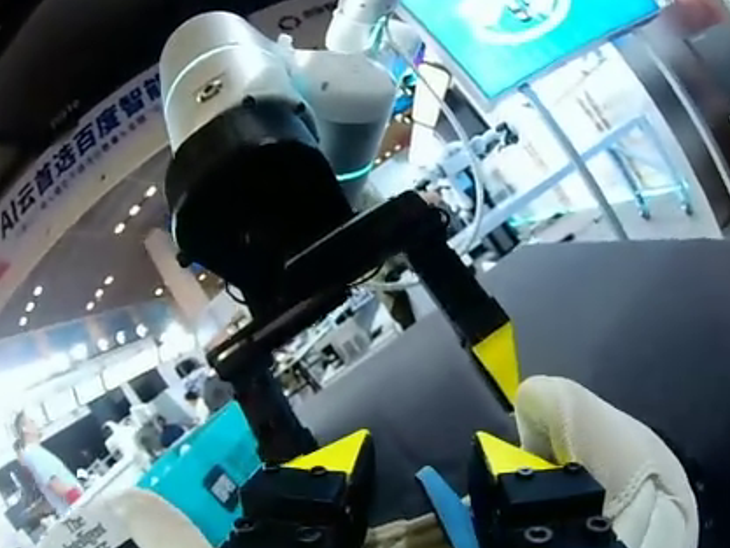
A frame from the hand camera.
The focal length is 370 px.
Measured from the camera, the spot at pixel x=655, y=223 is 208 cm away.
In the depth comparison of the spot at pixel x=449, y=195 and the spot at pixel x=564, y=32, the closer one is the spot at pixel x=564, y=32.
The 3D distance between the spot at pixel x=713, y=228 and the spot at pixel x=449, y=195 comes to 200 cm.
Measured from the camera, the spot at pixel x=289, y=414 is 16 cm away.
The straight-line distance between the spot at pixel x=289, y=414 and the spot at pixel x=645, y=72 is 195 cm.
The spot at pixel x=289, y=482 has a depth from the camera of 8 cm.
